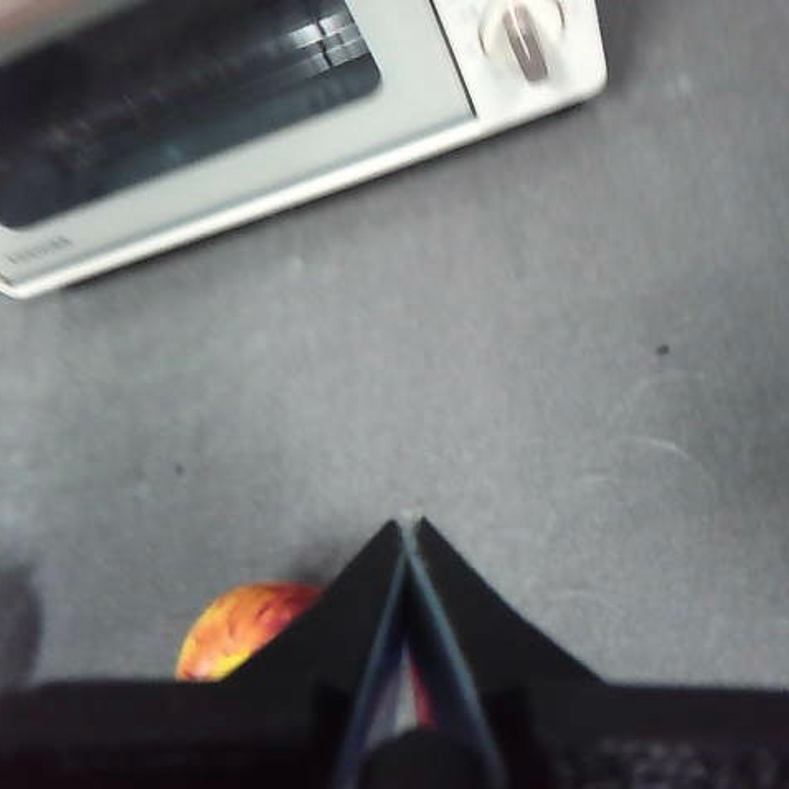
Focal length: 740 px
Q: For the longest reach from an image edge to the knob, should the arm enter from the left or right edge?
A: left
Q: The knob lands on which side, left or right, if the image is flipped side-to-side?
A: left
